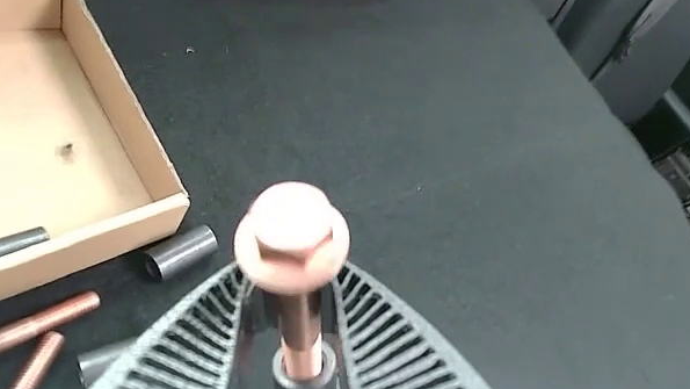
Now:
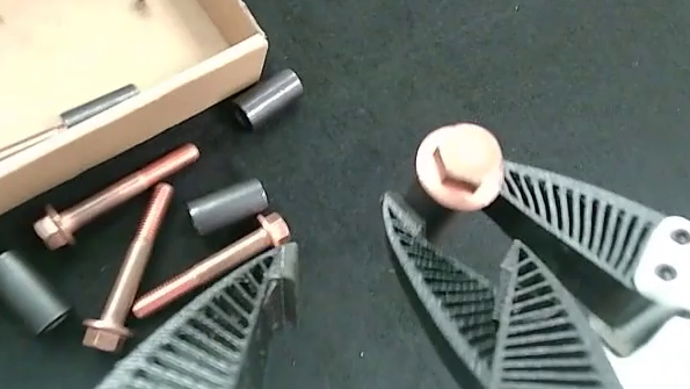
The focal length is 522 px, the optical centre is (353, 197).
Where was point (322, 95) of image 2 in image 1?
hidden
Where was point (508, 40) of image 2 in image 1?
[411, 215]
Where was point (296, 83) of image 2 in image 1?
[211, 239]
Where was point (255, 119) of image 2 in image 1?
[165, 271]
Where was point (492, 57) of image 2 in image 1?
[396, 229]
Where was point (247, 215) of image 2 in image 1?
hidden
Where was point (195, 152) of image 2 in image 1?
[95, 301]
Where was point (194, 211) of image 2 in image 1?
[83, 365]
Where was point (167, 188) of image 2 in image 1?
[57, 338]
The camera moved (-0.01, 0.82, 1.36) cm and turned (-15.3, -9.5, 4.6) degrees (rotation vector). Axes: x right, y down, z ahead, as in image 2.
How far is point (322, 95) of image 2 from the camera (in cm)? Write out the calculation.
Same point in image 1: hidden, so can't triangulate
Depth by eye ≈ 24.7 cm
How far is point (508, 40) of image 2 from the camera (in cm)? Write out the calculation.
Same point in image 1: (411, 215)
Lens distortion: small
With the camera's turn undone = (411, 215) rotated by (15.3, 9.5, -4.6) degrees = (500, 63)
Shift in y = 63 - 40 = 23 px
Pixels from centre = 63 - 197 = -134 px
Depth = (focal length × move down - pixels from centre × move ahead) / shift = (522 × 0.82 - (-134) × 1.36) / 23 = (428.04 - (-182.24)) / 23 = 610.28 / 23 = 26.5 cm
